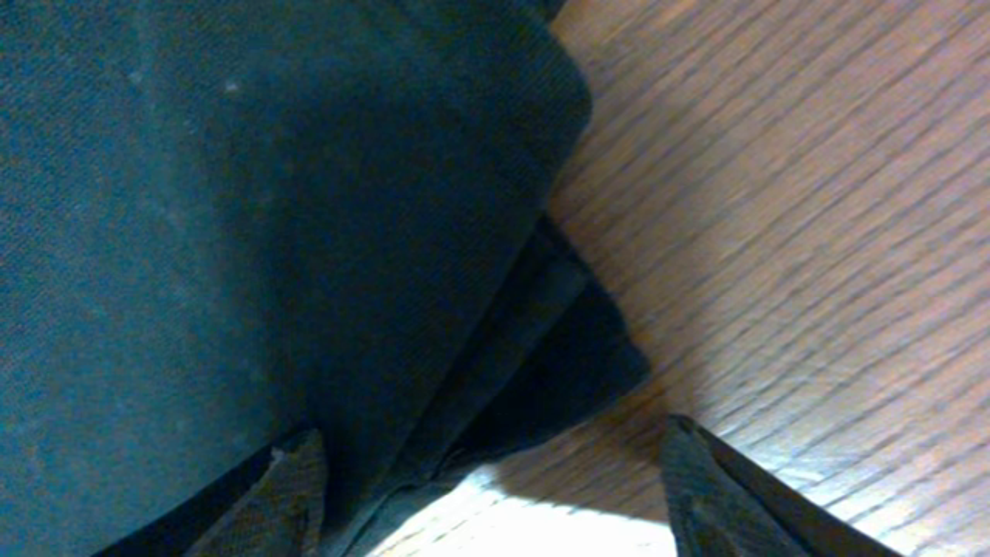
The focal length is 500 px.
Is the dark fabric seen at (286, 268) on the left or right of the gripper as seen in the photo? -> left
What is the depth gap between the gripper fingertips and the dark fabric seen at (286, 268), along the approach direction only, in cm? Digits only. -> 1.1
